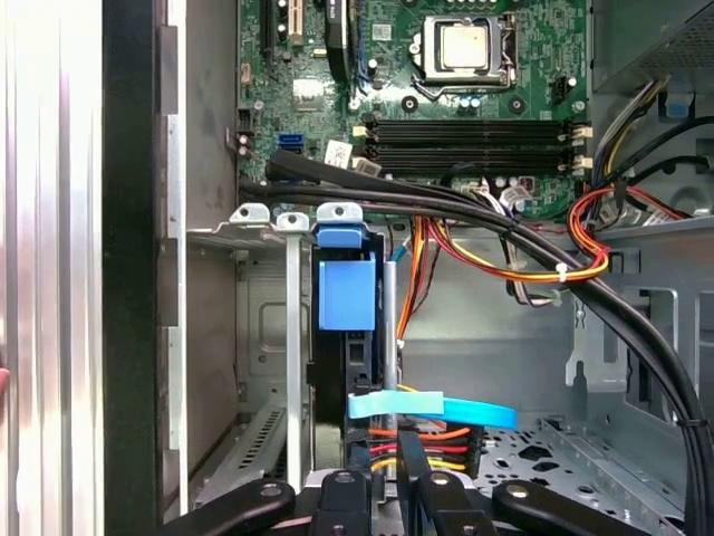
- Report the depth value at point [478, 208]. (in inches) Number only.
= 9.7
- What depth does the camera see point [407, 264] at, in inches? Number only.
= 12.4
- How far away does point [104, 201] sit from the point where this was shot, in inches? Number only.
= 6.0
